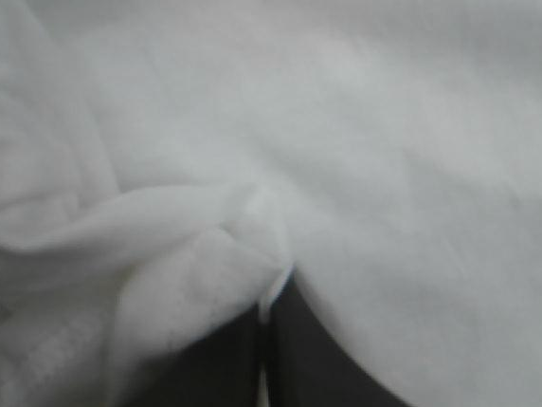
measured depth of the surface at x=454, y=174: 124 mm
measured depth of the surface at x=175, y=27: 106 mm
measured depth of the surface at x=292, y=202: 118 mm
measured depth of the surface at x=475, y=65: 118 mm
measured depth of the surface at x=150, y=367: 103 mm
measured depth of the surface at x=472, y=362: 139 mm
